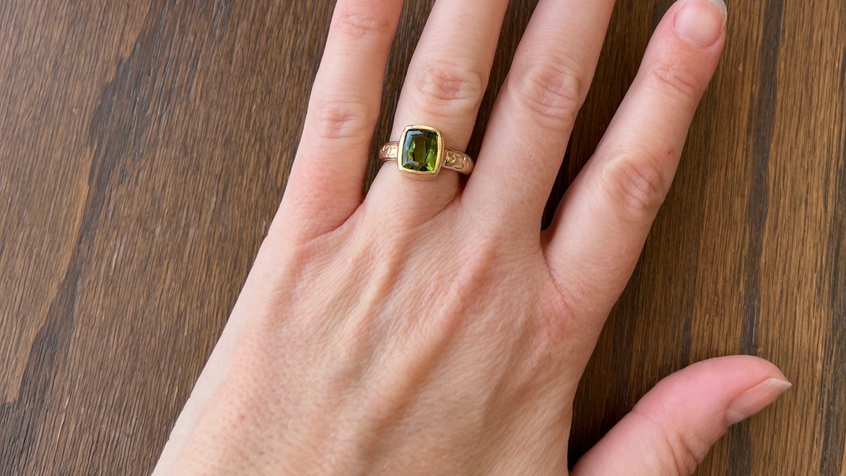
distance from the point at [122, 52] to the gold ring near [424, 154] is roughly 77 millimeters
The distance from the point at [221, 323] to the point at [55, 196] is 47 millimeters.
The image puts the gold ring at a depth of 262 millimeters.
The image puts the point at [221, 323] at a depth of 270 millimeters.
